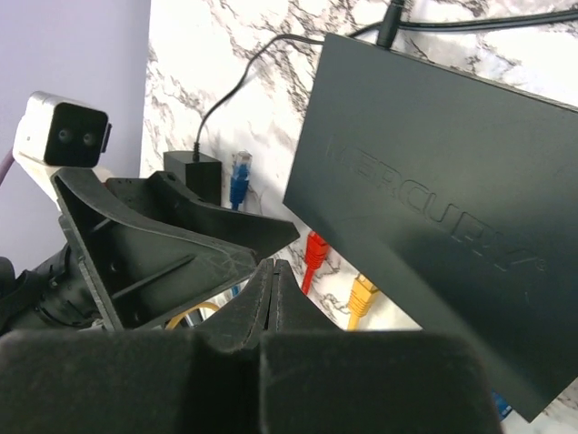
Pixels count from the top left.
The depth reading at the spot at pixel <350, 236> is 7.1 in.
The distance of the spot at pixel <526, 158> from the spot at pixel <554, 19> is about 2.1 in.
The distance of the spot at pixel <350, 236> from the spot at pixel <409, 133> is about 2.3 in.
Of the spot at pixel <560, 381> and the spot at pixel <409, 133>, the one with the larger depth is the spot at pixel <409, 133>.
